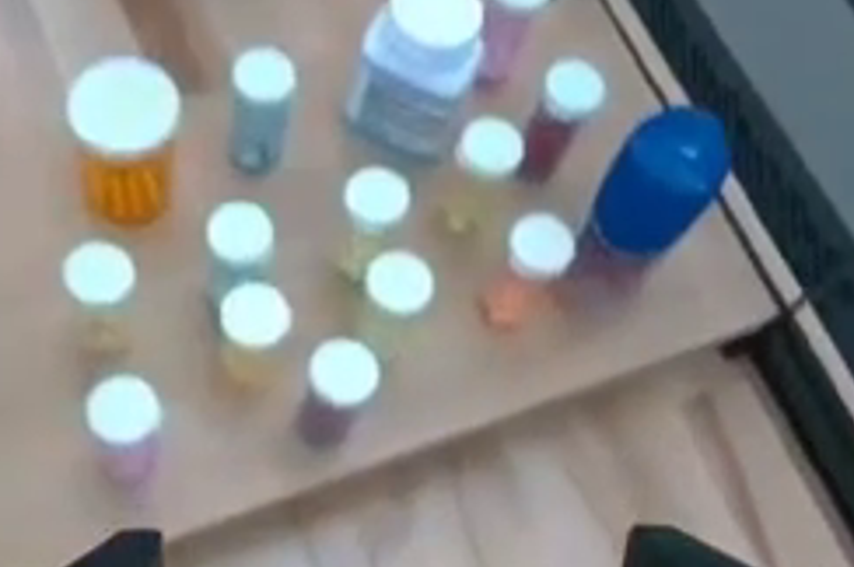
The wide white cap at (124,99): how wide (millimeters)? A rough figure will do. About 44 mm.
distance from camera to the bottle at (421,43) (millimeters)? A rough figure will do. About 460 mm.
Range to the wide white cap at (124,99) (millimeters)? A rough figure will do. About 454 mm.
